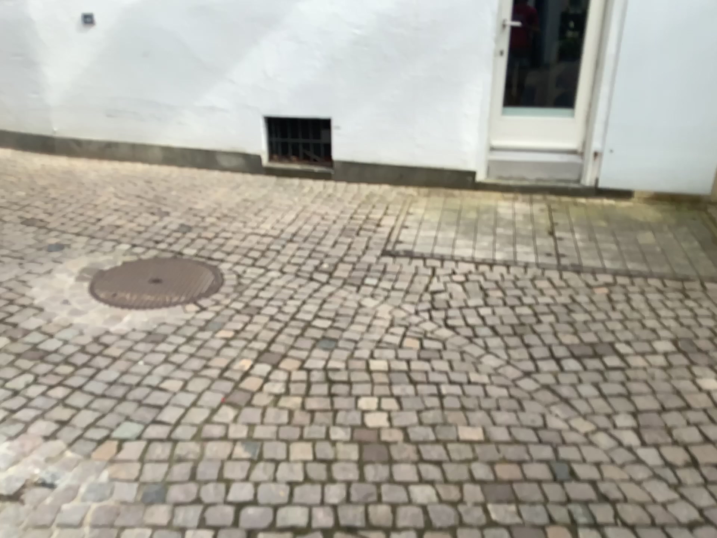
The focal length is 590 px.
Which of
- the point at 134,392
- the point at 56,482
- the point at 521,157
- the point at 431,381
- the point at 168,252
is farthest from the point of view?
the point at 521,157

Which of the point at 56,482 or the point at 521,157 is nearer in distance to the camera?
the point at 56,482

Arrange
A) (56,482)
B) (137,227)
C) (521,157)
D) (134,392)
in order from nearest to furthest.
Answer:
(56,482) < (134,392) < (137,227) < (521,157)

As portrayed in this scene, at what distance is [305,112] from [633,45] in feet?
8.11

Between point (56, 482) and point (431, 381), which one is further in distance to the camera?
point (431, 381)

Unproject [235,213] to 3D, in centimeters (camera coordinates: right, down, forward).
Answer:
(-87, -42, 440)

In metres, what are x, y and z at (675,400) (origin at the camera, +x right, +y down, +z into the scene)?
(1.33, 0.54, 2.44)

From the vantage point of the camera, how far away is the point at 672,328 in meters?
2.95

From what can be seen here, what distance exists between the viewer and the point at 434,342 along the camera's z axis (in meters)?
2.85

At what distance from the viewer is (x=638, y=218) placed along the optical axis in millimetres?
4195

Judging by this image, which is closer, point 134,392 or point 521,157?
point 134,392

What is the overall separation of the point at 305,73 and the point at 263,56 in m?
0.38

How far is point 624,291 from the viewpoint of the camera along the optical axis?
10.8ft

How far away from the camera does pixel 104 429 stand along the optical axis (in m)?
2.17

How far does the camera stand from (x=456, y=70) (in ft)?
14.8

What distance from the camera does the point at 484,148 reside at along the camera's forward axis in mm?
4680

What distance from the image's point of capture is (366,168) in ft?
16.3

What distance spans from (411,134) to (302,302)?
2.14m

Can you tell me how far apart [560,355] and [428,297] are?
0.81 m

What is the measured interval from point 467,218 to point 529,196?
2.18ft

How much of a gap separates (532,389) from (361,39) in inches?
124

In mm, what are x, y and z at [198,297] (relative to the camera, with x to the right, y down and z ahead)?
(-841, 152, 3244)

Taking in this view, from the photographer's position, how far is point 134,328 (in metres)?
2.88
